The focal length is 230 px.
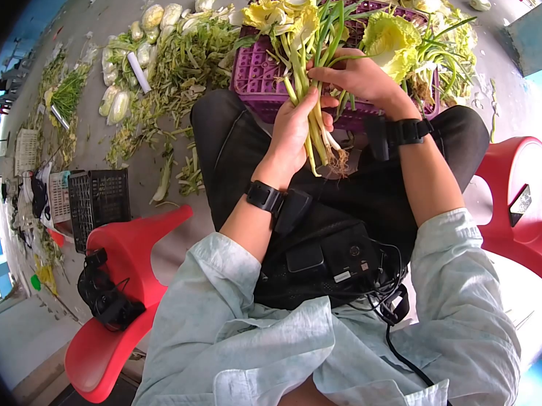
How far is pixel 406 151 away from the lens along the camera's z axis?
10.99 inches

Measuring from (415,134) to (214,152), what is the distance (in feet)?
1.155

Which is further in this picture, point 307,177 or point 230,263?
point 307,177

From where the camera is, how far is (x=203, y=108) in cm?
43.7

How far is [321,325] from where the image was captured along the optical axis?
0.671 feet

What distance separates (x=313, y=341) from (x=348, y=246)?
16.8 centimetres

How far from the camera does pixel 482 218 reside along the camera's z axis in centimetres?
78.3

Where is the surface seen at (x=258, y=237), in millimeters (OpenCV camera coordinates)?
(-19, 53, 346)

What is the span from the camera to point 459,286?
18.4cm

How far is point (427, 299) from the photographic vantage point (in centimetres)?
23.7

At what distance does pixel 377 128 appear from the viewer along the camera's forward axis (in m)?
0.288

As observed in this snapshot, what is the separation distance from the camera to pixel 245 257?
330 mm

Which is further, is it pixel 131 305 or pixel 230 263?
pixel 131 305

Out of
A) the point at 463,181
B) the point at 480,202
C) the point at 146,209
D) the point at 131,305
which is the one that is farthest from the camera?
the point at 146,209

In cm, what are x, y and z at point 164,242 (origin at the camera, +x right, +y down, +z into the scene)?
(-50.6, 18.1, 96.5)

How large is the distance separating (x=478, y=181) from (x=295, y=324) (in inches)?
44.94

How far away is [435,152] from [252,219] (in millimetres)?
286

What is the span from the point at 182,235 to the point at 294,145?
2.845 ft

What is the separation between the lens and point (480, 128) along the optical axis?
256mm

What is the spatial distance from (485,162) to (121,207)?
1639mm

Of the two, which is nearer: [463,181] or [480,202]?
[463,181]

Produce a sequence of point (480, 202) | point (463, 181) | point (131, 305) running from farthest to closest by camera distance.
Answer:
point (480, 202), point (131, 305), point (463, 181)

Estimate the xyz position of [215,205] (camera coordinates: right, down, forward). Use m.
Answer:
(-0.108, 0.005, 0.427)
